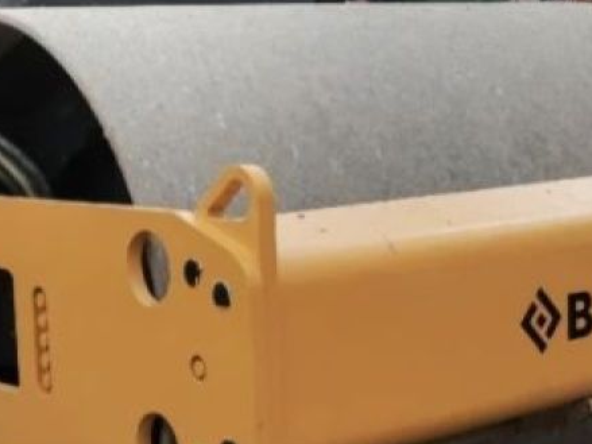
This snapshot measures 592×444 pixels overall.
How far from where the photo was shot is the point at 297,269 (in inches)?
105

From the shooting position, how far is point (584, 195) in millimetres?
3315

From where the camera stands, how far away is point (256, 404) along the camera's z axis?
2.58m

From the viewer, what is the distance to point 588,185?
3.38 m

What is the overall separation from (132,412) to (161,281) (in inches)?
8.8

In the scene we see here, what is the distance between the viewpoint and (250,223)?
259 centimetres

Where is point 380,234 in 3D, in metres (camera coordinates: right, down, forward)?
(0.14, 0.02, 2.84)

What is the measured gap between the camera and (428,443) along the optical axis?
2921mm

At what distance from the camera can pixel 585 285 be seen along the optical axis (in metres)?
3.13

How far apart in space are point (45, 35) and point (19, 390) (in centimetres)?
67

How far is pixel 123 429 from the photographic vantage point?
9.34 ft

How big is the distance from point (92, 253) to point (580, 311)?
92 cm

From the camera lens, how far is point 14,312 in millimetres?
3457

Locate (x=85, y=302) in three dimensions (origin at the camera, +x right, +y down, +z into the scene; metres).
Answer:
(-0.37, 0.14, 2.90)

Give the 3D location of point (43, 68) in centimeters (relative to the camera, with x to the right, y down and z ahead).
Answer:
(-57, -35, 375)

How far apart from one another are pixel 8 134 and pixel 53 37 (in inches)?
29.1

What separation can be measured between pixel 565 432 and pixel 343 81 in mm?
953
